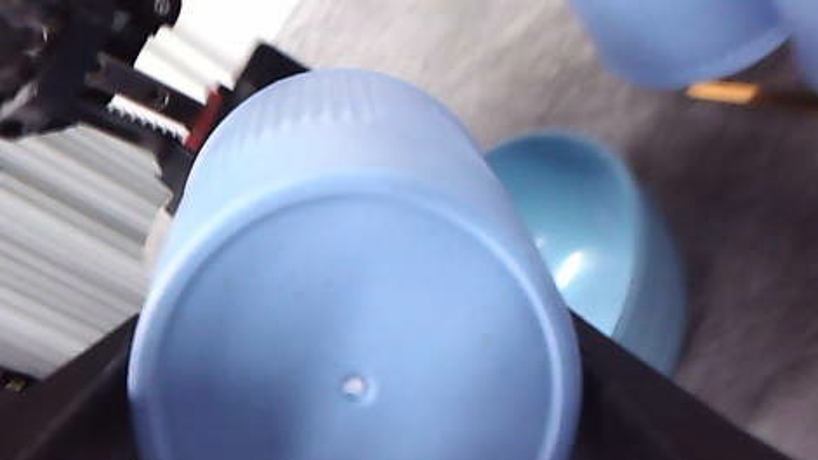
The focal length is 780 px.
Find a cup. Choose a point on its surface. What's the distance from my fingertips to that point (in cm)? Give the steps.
Where the fingertips would meet: at (353, 338), depth ≈ 12.3 cm
Cup: at (355, 368), depth ≈ 9.7 cm
Ahead = object depth - fingertip depth = 9.7 - 12.3 = -2.6 cm
Right of the fingertips ≈ 0.0 cm
Down from the fingertips ≈ -0.2 cm
Straight-line distance = √(ahead² + right² + down²) = √((-2.6)² + 0.0² + (-0.2)²) = 2.6 cm
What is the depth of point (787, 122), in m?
0.27
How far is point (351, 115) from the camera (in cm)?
11.7
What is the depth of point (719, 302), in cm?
25.3
